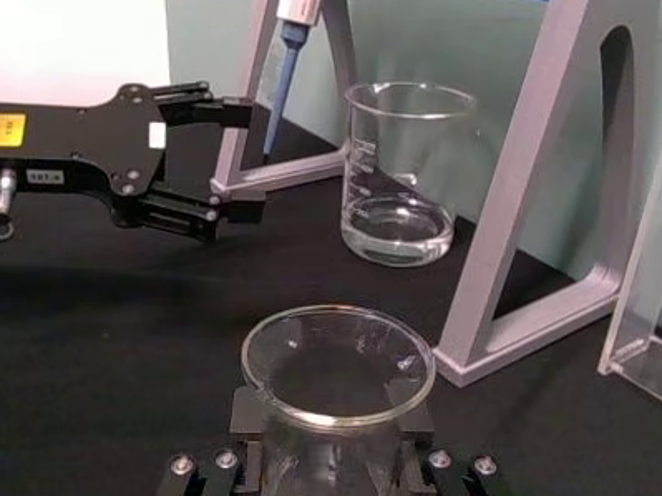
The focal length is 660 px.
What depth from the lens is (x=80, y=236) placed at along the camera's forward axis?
49.3 centimetres

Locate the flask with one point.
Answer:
(335, 370)

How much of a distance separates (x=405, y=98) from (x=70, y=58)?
2.194 feet

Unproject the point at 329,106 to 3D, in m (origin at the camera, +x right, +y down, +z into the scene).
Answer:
(-0.002, -0.151, 0.694)

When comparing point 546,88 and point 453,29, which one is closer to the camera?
point 546,88

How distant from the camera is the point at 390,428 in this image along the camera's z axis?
145 millimetres

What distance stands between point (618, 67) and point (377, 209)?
18.3cm

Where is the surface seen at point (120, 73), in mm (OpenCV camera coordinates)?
(-335, -277, 1006)

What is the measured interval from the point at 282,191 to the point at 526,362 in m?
0.278

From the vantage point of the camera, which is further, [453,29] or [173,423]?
[453,29]

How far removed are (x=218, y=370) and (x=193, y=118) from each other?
14.5 centimetres

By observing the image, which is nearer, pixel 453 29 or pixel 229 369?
pixel 229 369

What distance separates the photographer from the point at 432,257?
0.489 meters

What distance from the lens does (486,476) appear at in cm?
14.1

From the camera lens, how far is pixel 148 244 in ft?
1.603

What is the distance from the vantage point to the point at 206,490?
0.429 ft

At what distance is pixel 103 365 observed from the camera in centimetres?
36.5

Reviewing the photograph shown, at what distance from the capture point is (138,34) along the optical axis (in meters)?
0.990
